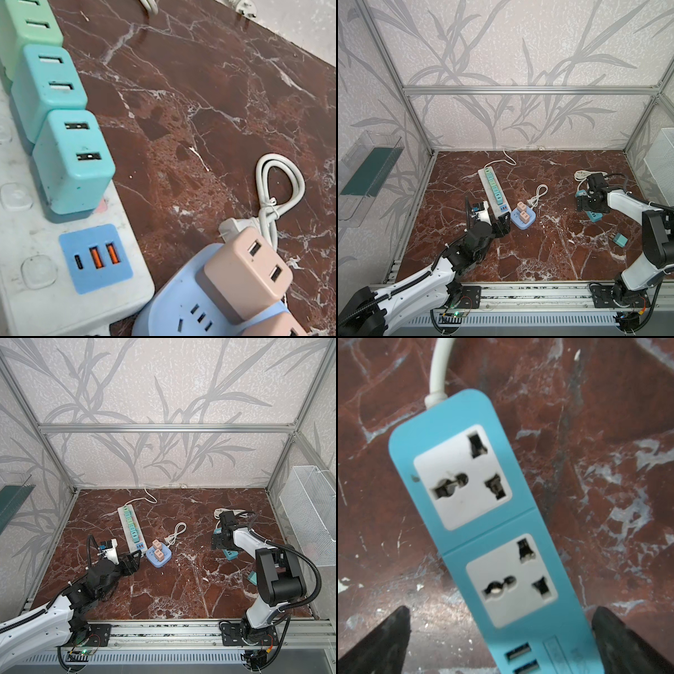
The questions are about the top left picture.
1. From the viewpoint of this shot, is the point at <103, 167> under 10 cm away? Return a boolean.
False
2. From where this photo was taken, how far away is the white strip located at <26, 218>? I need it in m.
Looks like 0.213 m.
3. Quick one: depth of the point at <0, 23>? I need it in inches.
Approximately 9.5 in.
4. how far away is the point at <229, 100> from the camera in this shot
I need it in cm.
42.5 cm, roughly.
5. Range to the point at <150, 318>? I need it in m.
0.213 m, roughly.
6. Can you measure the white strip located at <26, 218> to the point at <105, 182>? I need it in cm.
Best guess: 4.8 cm.
